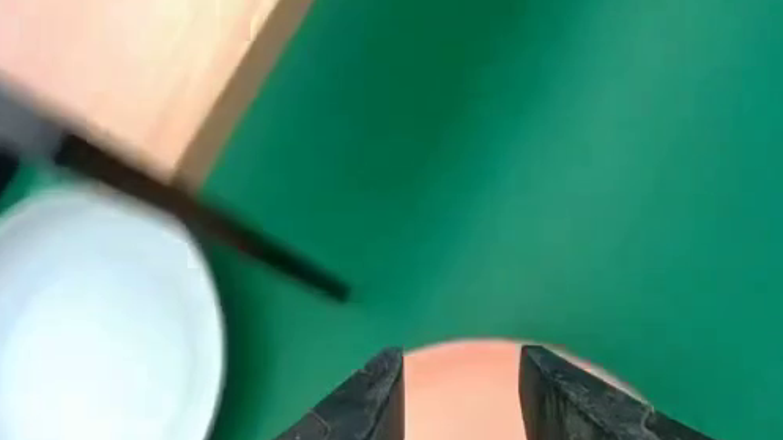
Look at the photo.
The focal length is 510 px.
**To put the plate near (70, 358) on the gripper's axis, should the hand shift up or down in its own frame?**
down

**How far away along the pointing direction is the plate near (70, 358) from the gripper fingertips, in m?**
0.179 m

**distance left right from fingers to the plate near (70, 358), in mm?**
left by 226 mm

